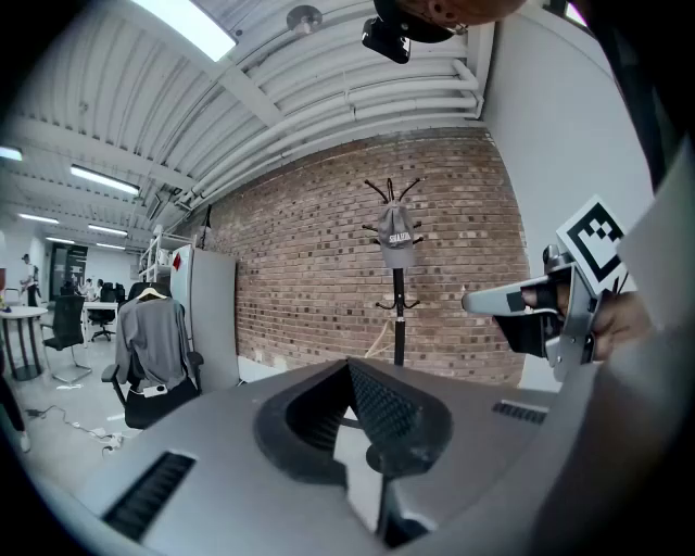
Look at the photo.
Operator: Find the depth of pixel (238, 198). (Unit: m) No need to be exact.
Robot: ~1.87 m
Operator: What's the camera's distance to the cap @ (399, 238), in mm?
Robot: ~616 mm
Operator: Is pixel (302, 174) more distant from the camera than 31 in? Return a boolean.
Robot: True
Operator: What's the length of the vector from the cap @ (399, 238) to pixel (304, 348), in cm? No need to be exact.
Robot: ~123 cm
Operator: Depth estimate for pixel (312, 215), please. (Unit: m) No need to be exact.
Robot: ~1.44 m
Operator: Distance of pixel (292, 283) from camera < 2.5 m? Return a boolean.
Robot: True
